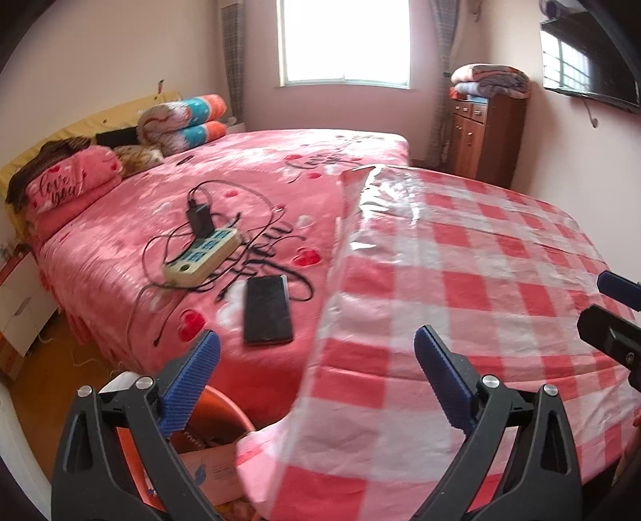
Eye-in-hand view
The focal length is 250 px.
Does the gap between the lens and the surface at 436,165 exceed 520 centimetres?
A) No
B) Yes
A) No
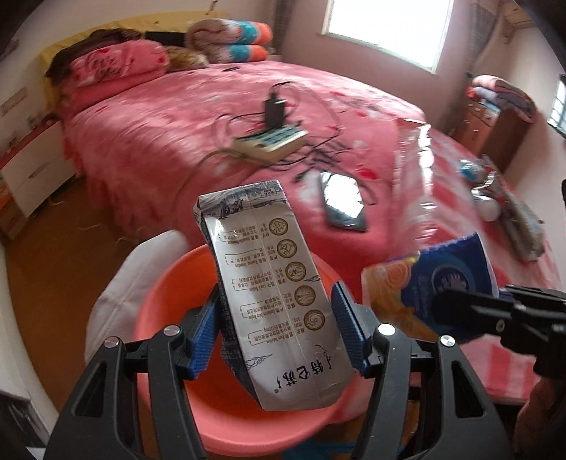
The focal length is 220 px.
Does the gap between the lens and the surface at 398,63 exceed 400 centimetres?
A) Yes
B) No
B) No
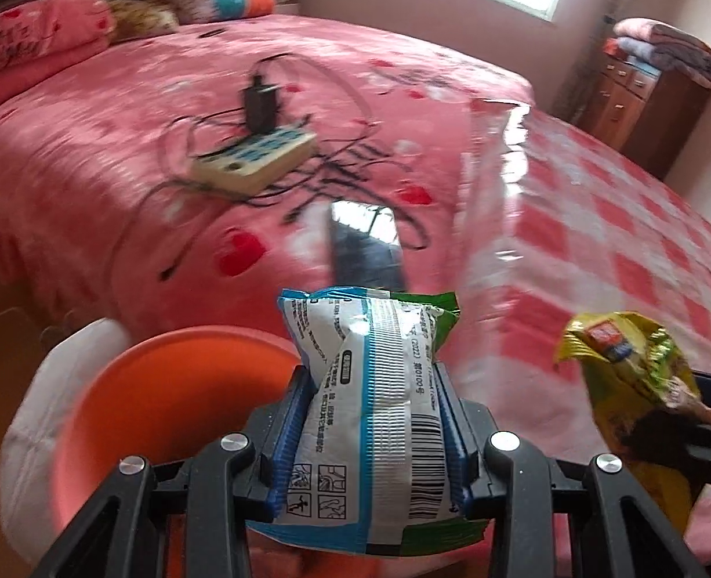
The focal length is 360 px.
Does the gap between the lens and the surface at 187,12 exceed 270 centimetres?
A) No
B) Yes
A) No
